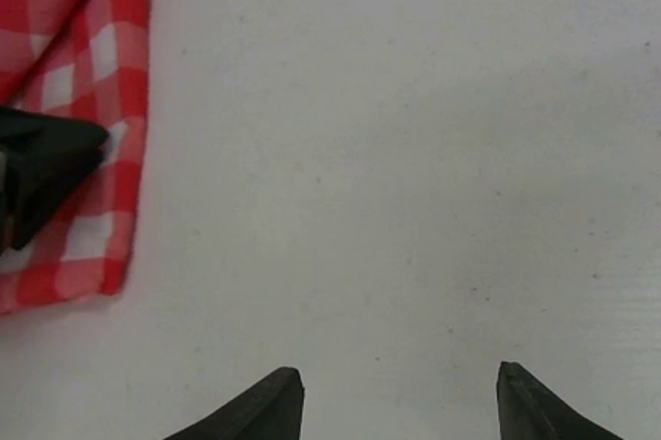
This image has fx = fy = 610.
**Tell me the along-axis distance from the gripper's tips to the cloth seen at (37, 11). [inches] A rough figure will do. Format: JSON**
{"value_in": 12}

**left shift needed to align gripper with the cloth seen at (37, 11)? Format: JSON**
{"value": true}

